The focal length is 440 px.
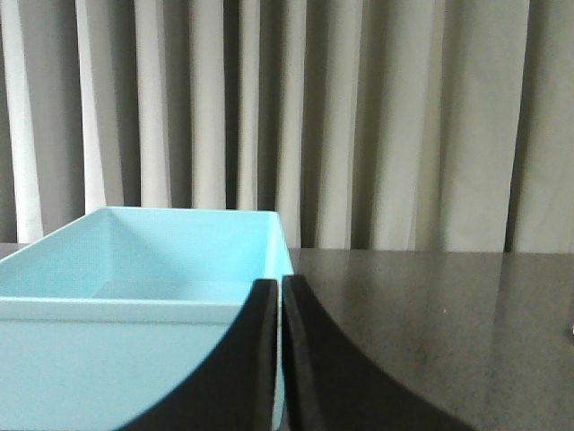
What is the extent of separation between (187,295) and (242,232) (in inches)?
4.27

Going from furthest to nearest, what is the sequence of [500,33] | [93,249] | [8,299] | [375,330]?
[500,33] > [93,249] > [375,330] > [8,299]

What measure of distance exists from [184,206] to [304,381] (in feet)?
2.47

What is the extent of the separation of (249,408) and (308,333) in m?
0.02

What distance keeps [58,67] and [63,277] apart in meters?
0.42

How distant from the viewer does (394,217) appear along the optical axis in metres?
0.78

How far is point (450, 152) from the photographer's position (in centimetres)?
75.5

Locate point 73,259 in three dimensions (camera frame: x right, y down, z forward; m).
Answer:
(-0.235, 0.070, 0.485)

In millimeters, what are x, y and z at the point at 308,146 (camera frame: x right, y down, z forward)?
(38, -86, 779)

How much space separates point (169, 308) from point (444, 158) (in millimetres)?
605

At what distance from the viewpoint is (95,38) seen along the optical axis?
0.70 m

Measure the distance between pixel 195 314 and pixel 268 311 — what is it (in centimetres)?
20.8

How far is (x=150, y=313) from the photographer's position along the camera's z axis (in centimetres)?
29.0

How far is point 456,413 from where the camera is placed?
1.147 ft

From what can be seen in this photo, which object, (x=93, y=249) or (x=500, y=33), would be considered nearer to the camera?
(x=93, y=249)

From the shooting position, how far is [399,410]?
0.06 metres

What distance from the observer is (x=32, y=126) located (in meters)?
0.71

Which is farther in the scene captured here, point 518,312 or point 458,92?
point 458,92

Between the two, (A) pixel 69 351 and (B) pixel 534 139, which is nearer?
(A) pixel 69 351

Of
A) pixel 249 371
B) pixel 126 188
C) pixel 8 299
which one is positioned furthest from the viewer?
pixel 126 188

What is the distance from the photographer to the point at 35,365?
0.966 feet

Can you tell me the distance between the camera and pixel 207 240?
596mm

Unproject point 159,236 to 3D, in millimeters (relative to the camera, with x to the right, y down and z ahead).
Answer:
(-173, 55, 592)
